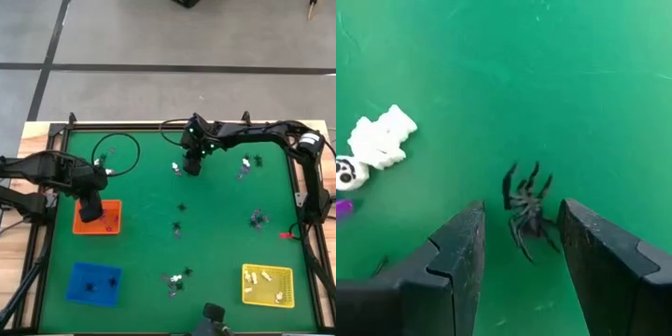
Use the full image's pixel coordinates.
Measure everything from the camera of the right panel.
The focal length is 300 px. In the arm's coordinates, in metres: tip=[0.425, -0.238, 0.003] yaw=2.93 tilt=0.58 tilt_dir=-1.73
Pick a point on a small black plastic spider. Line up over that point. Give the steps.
Small black plastic spider: pixel (528, 210)
Spot straight below the gripper: (530, 217)
Error right in the picture ~ 0.000 m
Error up in the picture ~ 0.002 m
Picture right, in the arm's axes = (cos(yaw), sin(yaw)) = (cos(2.93), sin(2.93)) = (-0.978, 0.210)
Picture up, in the arm's axes = (-sin(yaw), cos(yaw)) = (-0.210, -0.978)
Move = error right * picture right + error up * picture up = 0.000 * (-0.978, 0.210) + 0.002 * (-0.210, -0.978) = (0.000, -0.002) m
New position = tip + move = (0.425, -0.238) + (0.000, -0.002) = (0.425, -0.240) m
Length of the move = sqrt(0.000**2 + (-0.002)**2) = 0.002 m
Lined up before moving (within 0.02 m)? 0.002 < 0.02, so yes
